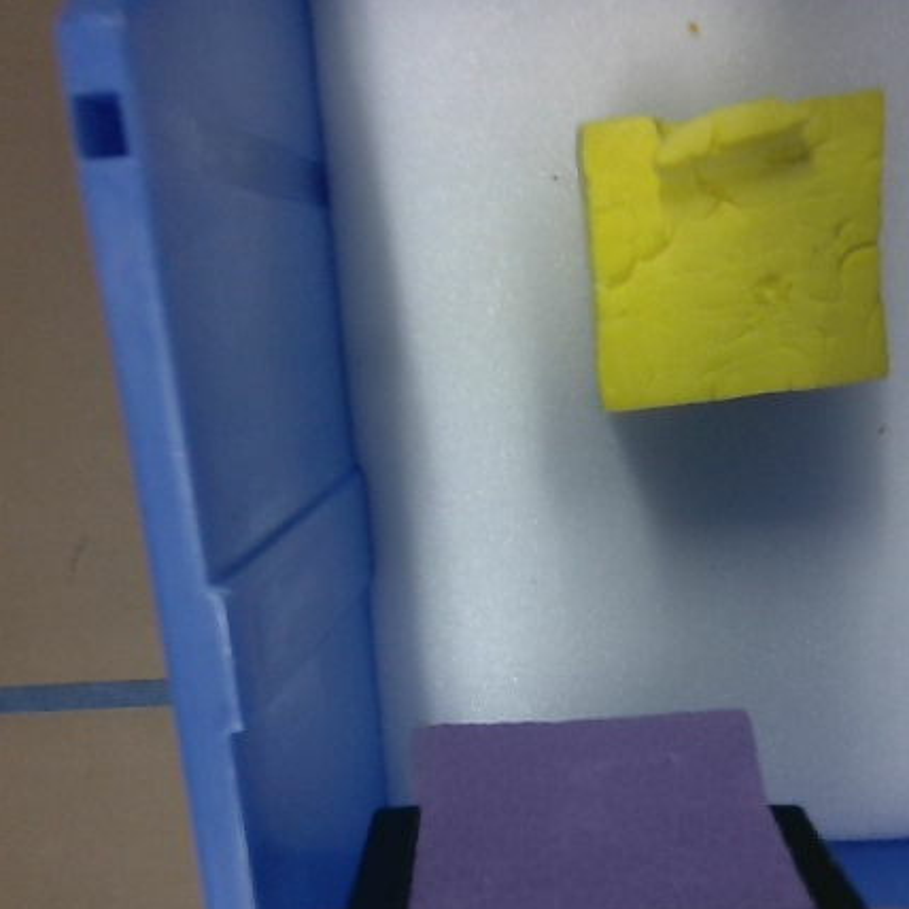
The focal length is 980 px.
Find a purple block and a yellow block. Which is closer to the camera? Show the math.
Purple block: at (604, 869), depth ≈ 13.2 cm
Yellow block: at (738, 215), depth ≈ 20.3 cm
Comparison: 13.2 < 20.3
Answer: purple block
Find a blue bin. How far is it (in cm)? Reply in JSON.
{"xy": [194, 109], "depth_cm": 18.6}
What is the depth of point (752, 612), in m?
0.29
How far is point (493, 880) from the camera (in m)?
0.13
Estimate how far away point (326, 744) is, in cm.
25.3
